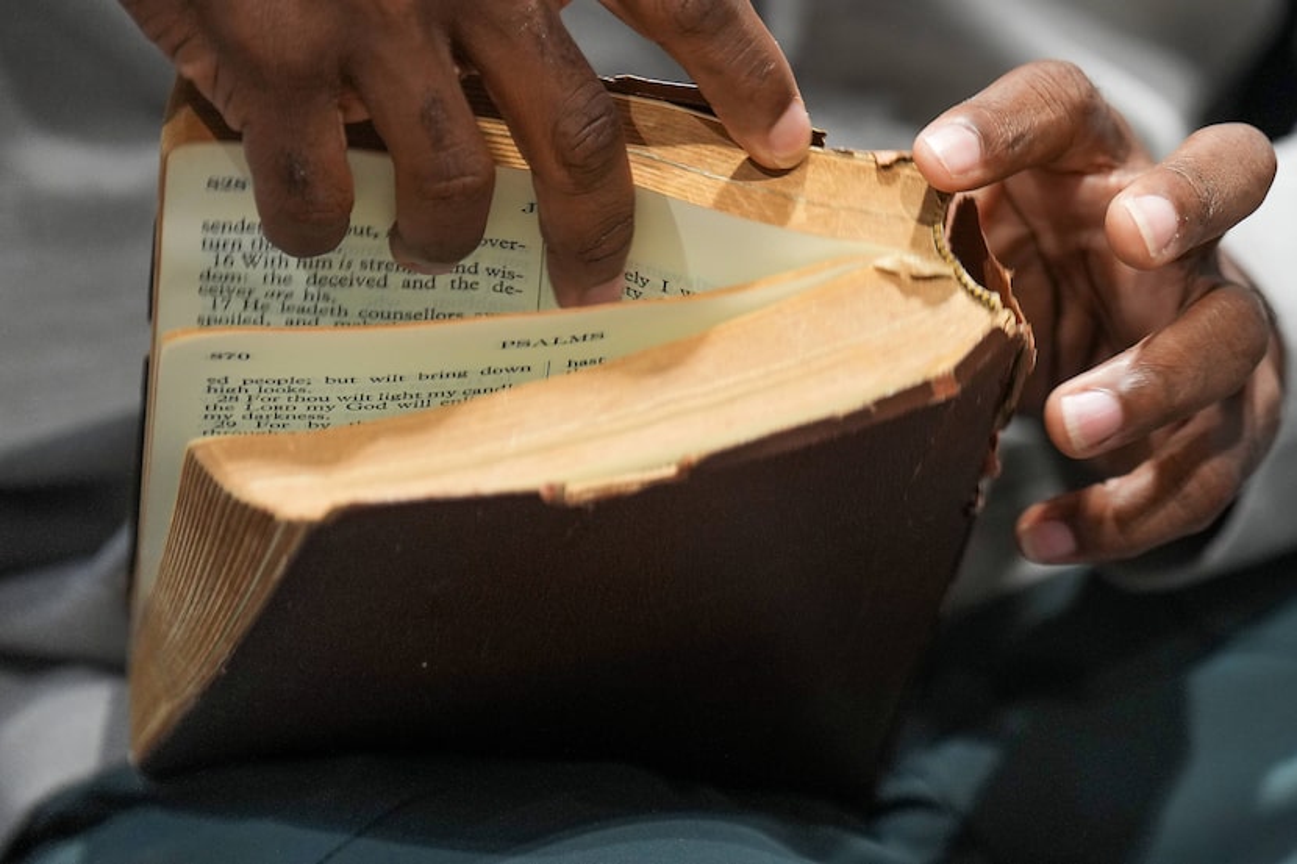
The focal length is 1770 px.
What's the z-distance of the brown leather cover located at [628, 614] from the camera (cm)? 30.1 cm
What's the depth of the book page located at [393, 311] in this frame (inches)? 12.2 in
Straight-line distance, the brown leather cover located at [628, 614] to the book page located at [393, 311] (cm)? 6.7 cm
